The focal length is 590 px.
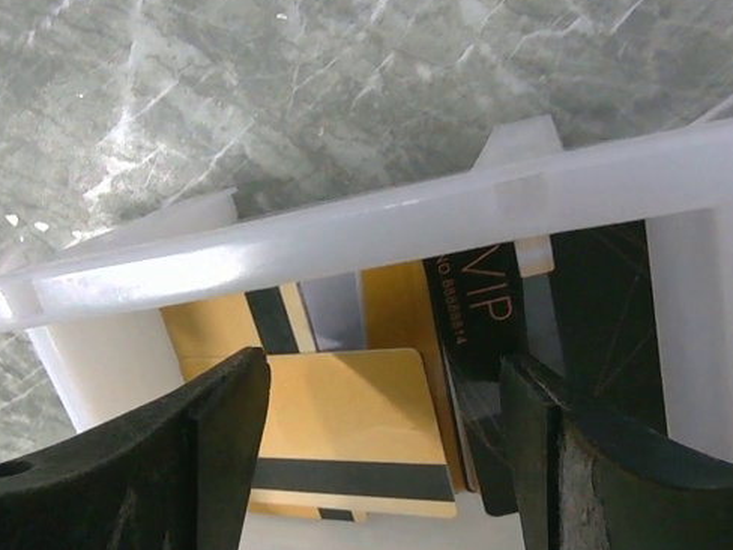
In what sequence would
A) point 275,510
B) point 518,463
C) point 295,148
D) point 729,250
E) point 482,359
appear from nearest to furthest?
point 729,250 → point 518,463 → point 482,359 → point 295,148 → point 275,510

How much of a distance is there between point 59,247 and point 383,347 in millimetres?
119

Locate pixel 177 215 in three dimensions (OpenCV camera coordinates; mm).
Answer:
(-50, -16, 161)

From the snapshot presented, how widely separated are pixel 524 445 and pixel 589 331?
0.039m

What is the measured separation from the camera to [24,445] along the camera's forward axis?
24.0 cm

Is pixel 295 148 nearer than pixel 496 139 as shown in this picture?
No

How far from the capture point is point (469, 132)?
15.6cm

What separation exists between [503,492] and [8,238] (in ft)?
0.594

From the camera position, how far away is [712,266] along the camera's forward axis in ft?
0.270

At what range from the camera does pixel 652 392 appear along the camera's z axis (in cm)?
14.4

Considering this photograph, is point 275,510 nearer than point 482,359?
No

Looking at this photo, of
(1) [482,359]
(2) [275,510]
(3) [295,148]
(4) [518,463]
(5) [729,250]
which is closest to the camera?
(5) [729,250]

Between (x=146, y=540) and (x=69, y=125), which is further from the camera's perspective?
(x=69, y=125)

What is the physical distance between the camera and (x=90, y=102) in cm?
18.2

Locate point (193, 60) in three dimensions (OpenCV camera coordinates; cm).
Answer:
(-4.8, -6.0, 16.9)

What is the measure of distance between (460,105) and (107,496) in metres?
0.122

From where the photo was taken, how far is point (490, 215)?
0.084 m

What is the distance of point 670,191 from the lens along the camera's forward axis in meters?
0.076

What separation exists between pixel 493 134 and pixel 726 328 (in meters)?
0.080

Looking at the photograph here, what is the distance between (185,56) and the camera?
0.556 feet

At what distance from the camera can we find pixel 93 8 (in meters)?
0.172

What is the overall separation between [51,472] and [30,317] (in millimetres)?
44

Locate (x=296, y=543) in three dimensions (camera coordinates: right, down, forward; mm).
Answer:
(-22, 85, 186)
